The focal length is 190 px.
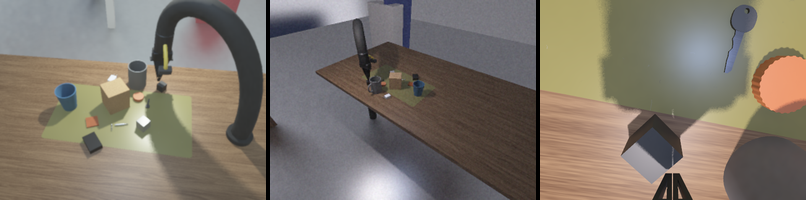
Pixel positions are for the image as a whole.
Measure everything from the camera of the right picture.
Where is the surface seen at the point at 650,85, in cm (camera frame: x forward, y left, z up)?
(15.4, 1.8, 1.2)

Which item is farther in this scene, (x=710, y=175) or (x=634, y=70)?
(x=710, y=175)

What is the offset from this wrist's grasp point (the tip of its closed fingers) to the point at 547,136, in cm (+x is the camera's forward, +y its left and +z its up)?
(3.1, 10.5, 2.1)

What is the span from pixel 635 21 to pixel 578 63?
0.055 m

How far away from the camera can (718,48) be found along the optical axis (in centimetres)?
15.0

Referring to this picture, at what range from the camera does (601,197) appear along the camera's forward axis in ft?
0.577

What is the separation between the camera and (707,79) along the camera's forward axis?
155mm

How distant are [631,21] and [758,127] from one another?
13.5cm

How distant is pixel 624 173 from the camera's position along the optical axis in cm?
17.1

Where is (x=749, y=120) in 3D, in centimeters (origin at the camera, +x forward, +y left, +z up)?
(16.4, -6.5, -1.7)

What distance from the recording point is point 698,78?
154mm

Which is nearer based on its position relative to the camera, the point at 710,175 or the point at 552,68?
the point at 552,68

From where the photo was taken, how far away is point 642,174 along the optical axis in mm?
137

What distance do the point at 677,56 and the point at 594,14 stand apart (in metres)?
0.068

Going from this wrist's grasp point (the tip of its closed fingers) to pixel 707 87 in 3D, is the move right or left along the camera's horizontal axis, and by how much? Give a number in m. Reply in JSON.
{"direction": "right", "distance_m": 0.028}

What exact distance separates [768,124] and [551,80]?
7.16 inches

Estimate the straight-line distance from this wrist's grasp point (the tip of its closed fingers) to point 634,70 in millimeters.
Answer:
83

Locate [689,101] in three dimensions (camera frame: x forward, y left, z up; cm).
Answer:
(15.8, -1.4, -0.2)

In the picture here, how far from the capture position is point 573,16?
14.1 centimetres

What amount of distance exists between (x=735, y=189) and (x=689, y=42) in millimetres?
118

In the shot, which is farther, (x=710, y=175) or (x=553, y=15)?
(x=710, y=175)

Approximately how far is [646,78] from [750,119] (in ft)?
0.308

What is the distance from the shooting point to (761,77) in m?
0.142

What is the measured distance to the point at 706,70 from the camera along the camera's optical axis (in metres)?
0.153
